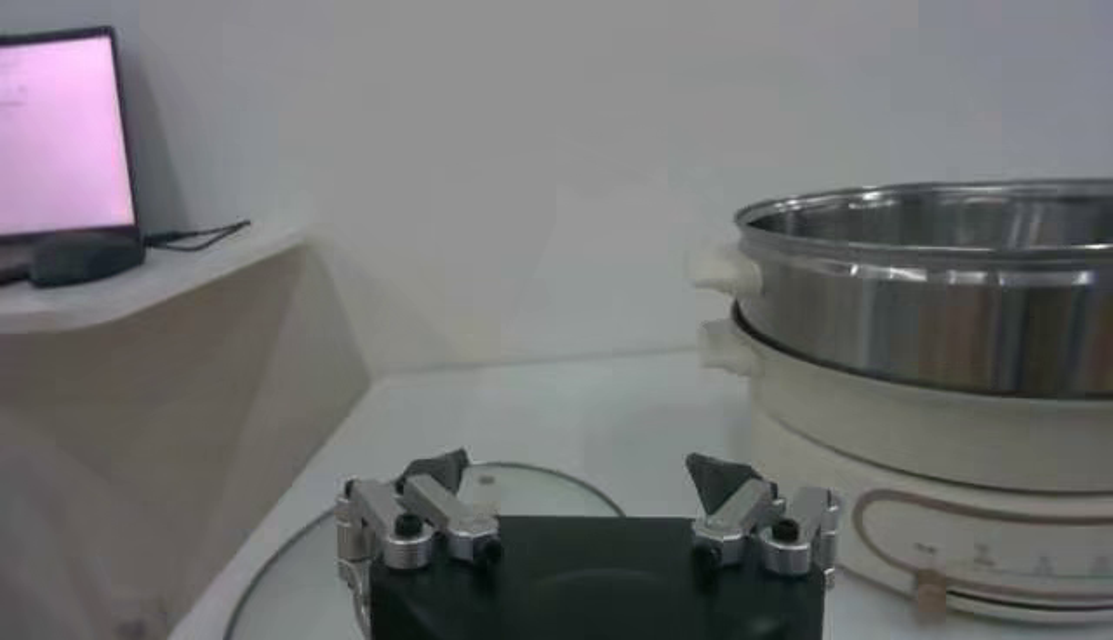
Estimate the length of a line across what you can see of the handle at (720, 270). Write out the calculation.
Actual span ~ 4.9 cm
Opposite edges: (686, 270), (759, 270)
Apparent span = 759 - 686 = 73 px
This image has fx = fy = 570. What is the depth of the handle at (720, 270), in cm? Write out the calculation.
Distance from the camera = focal length * actual span / apparent span = 570 * 4.9 / 73 = 38.3 cm
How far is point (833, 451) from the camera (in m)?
0.355
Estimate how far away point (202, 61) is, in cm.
67.0
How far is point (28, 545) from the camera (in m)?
0.889
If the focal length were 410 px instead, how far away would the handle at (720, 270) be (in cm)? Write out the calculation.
Distance from the camera = focal length * actual span / apparent span = 410 * 4.9 / 73 = 27.5 cm
